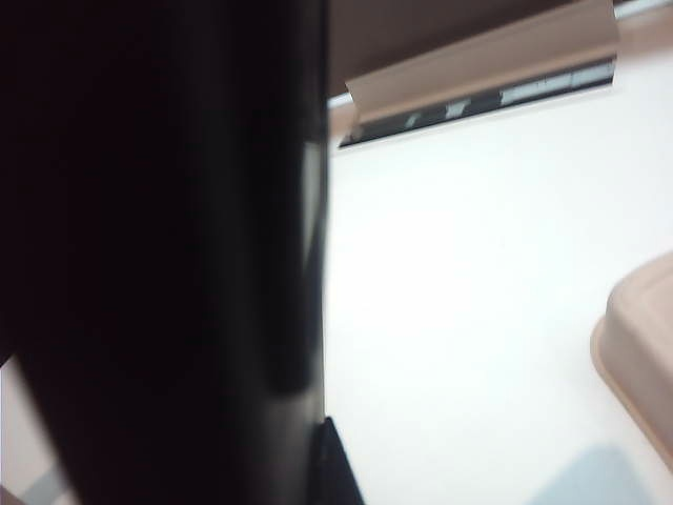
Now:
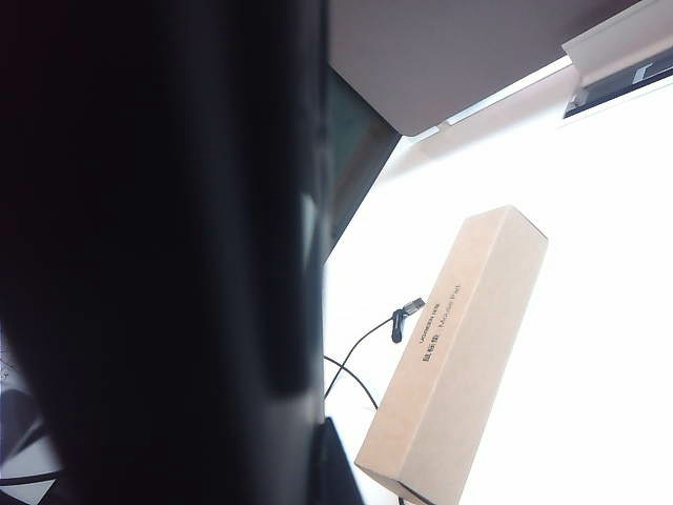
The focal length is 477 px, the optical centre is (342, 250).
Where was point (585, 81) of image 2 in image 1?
[361, 119]
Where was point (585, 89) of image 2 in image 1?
[361, 126]
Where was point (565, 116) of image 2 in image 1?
[340, 147]
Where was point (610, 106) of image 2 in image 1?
[372, 147]
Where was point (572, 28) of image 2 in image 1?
[356, 72]
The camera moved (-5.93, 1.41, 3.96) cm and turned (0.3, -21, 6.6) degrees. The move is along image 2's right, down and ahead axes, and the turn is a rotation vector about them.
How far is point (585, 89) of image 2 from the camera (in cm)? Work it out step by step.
Match in image 1: (361, 126)
Lens distortion: small
Corrected for the turn = (361, 126) rotated by (-0.3, 21, -6.6) degrees = (530, 107)
Shift in x = 530 - 585 = -55 px
Pixels from centre = 530 - 342 = 188 px
Depth = (focal length · move right - pixels from centre · move ahead) / shift = (477 · (-5.93) - 188 · 3.96) / (-55) = (-2828.61 - 744.48) / (-55) = -3573.09 / (-55) = 65.0 cm
